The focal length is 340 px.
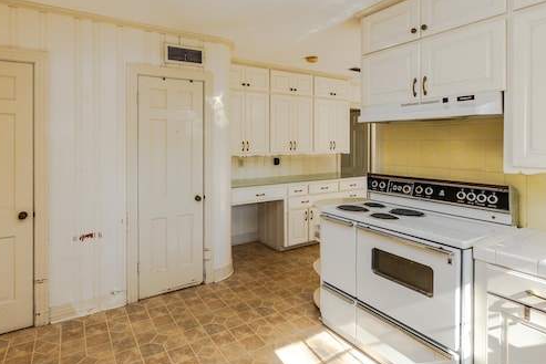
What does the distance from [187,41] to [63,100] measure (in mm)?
1209

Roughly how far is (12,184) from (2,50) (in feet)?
3.16

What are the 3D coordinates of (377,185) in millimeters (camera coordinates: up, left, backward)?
(-27, -833, -2788)

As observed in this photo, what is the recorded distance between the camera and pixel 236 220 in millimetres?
4781

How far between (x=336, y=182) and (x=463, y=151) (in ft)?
8.30

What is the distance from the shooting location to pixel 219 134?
3.37 meters

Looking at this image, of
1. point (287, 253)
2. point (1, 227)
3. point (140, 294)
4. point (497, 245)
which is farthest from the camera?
point (287, 253)

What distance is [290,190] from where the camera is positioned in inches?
174

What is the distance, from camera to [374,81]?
254 centimetres

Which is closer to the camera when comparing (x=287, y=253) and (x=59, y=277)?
(x=59, y=277)

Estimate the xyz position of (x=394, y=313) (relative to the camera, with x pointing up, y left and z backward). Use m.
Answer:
(-0.78, -0.72, -2.05)

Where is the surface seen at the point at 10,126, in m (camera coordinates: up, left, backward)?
(0.41, 1.93, -2.39)

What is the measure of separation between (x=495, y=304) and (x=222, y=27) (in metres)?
2.79

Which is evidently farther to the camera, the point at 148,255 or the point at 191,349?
the point at 148,255

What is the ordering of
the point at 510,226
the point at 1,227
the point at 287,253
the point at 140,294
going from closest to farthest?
the point at 510,226 < the point at 1,227 < the point at 140,294 < the point at 287,253

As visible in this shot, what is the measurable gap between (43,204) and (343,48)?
10.4 ft

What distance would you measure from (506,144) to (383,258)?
0.92m

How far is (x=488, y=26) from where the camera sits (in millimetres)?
1932

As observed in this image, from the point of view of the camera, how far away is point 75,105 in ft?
8.65

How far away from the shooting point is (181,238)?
3.22m

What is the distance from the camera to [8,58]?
2353 millimetres

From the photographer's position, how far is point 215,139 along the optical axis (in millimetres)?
3338

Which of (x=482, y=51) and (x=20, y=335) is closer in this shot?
(x=482, y=51)
